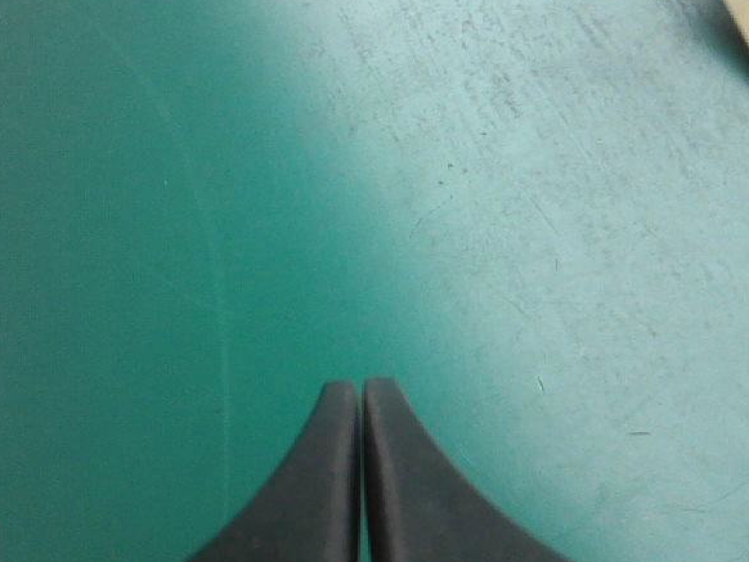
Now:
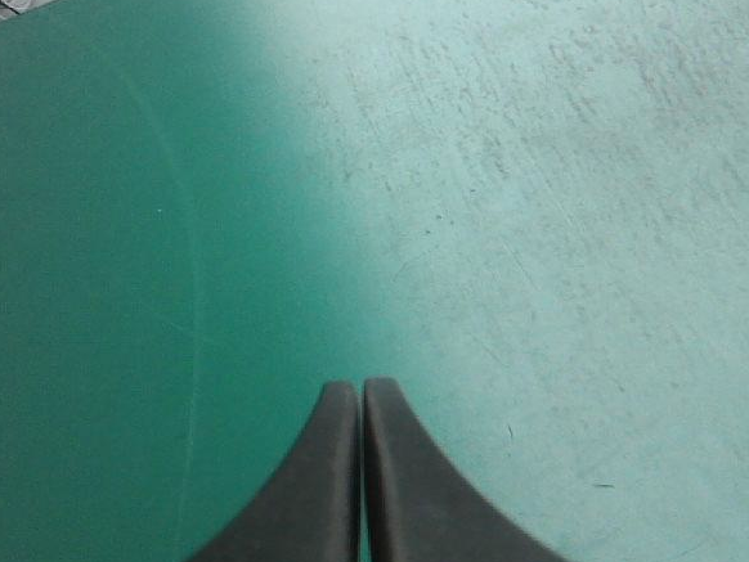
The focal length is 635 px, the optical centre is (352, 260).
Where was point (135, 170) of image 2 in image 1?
[136, 142]
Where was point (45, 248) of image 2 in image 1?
[58, 233]
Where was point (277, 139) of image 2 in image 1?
[276, 96]
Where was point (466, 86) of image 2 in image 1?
[470, 18]
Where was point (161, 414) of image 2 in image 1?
[193, 391]
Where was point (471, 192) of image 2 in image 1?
[483, 135]
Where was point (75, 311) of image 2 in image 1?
[96, 295]
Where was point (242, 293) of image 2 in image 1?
[258, 264]
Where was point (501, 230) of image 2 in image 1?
[517, 175]
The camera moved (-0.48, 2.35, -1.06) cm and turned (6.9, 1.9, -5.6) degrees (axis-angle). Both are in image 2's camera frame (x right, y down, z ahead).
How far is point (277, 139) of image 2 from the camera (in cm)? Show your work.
In image 1: (276, 96)
Lens distortion: small
With the camera's turn undone = (276, 96) rotated by (-6.9, -1.9, 5.6) degrees = (269, 167)
Shift in y = 167 - 139 = 28 px
Pixels from centre = 167 - 260 = -93 px
Depth = (focal length × move down - pixels from centre × move ahead) / shift = (635 × 2.35 - (-93) × (-1.06)) / 28 = (1492.25 - 98.58) / 28 = 1393.67 / 28 = 49.8 cm
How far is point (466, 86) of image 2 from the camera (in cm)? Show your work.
In image 1: (470, 18)
Lens distortion: small
With the camera's turn undone = (470, 18) rotated by (-6.9, -1.9, 5.6) degrees = (463, 114)
Shift in y = 114 - 86 = 28 px
Pixels from centre = 114 - 260 = -146 px
Depth = (focal length × move down - pixels from centre × move ahead) / shift = (635 × 2.35 - (-146) × (-1.06)) / 28 = (1492.25 - 154.76) / 28 = 1337.49 / 28 = 47.8 cm
